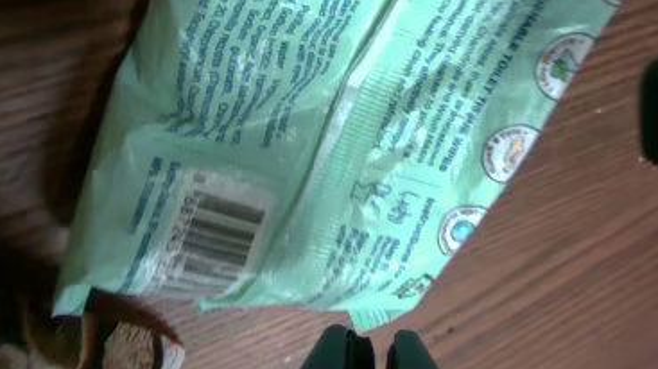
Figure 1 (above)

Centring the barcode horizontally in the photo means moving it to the right.
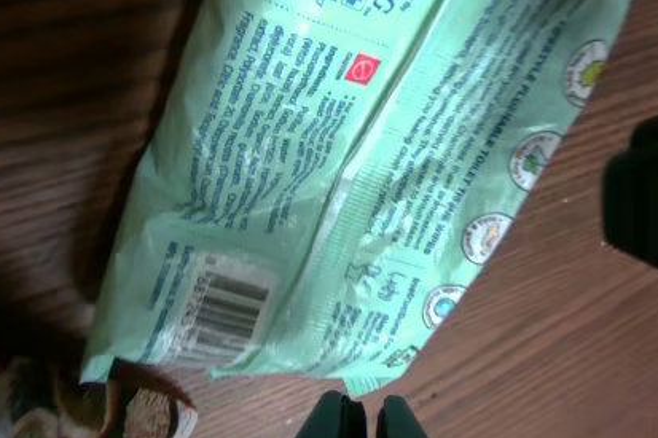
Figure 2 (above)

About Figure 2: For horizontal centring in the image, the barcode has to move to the right.
